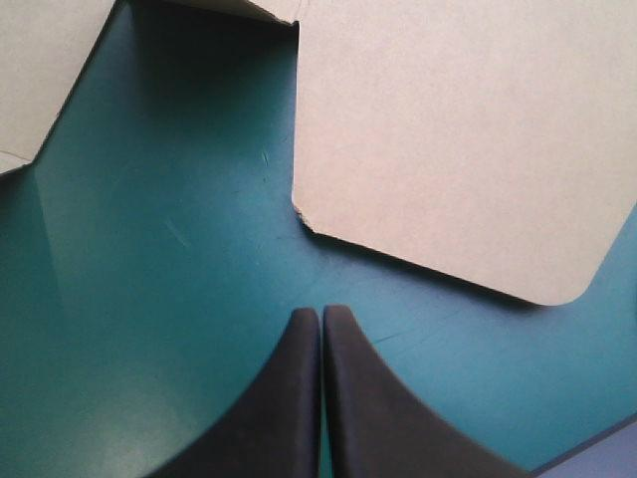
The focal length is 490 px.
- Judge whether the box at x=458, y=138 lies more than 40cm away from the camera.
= no
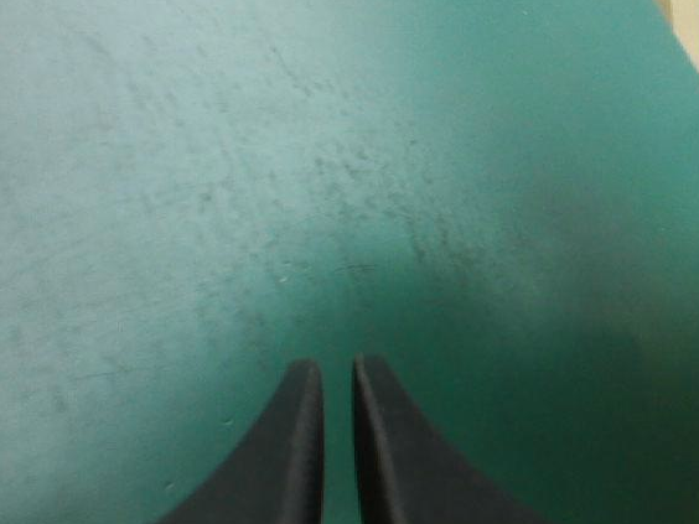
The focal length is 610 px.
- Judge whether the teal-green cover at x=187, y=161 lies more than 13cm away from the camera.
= yes
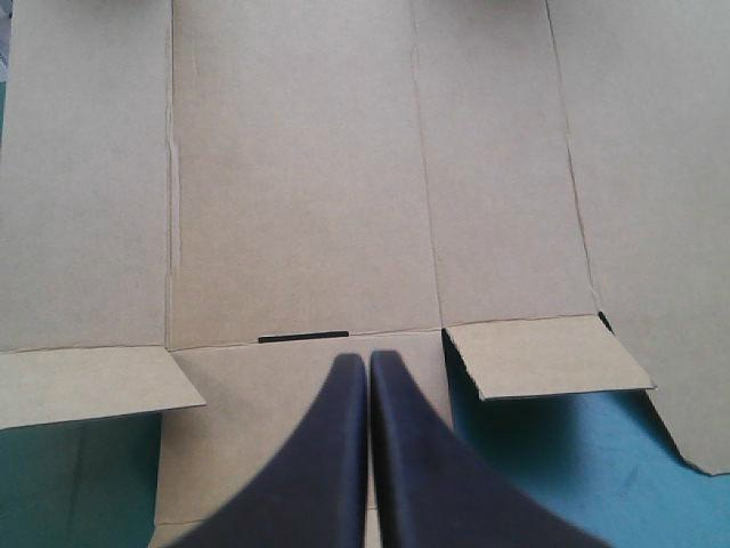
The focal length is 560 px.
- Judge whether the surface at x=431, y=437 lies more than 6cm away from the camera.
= yes
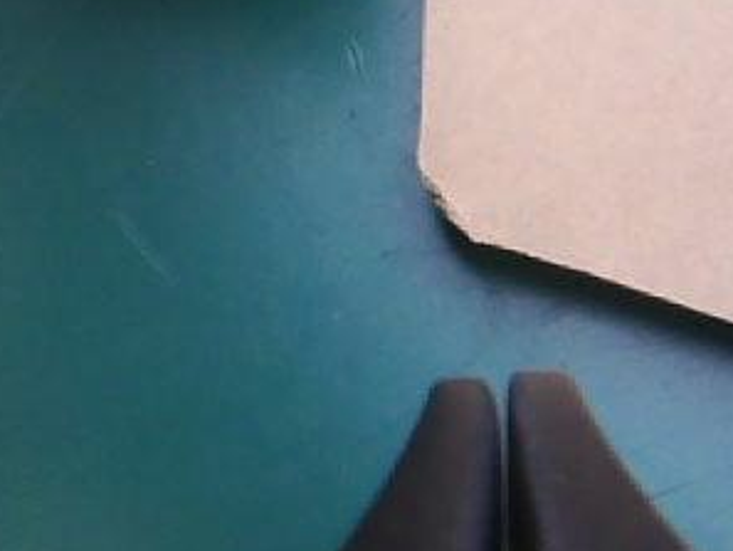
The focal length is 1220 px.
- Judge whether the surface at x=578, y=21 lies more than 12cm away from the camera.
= yes
